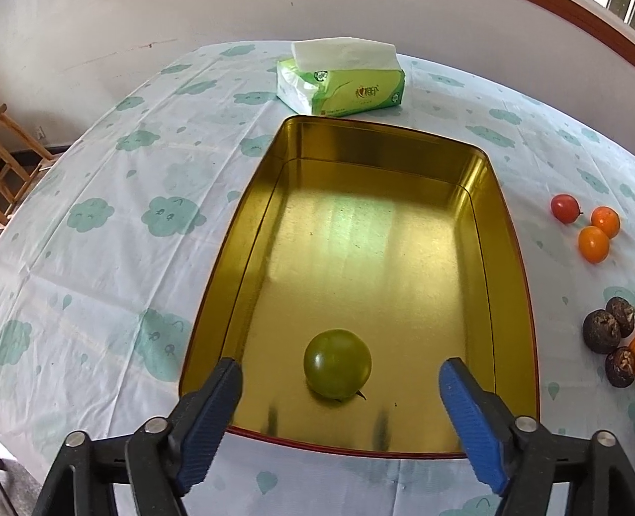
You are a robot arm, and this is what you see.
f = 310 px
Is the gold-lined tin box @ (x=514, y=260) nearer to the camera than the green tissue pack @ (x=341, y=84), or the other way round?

gold-lined tin box

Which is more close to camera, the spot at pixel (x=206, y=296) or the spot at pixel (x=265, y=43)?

spot at pixel (x=206, y=296)

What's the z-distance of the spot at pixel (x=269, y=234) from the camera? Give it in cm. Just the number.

23.0

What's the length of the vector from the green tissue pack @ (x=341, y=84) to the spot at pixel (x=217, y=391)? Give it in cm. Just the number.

31.8

